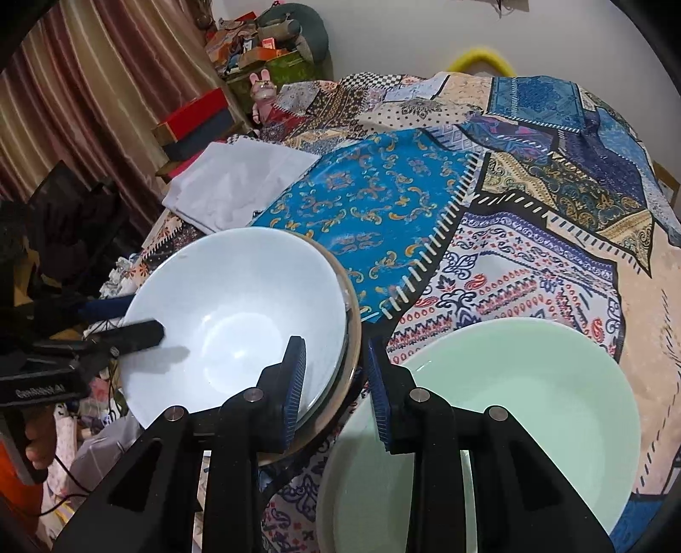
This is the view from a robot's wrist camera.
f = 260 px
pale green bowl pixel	536,383
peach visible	N.
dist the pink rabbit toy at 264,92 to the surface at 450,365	98 cm.
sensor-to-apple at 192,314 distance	Not found.
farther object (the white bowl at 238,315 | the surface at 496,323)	The white bowl at 238,315.
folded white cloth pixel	238,183
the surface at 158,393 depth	12 cm.
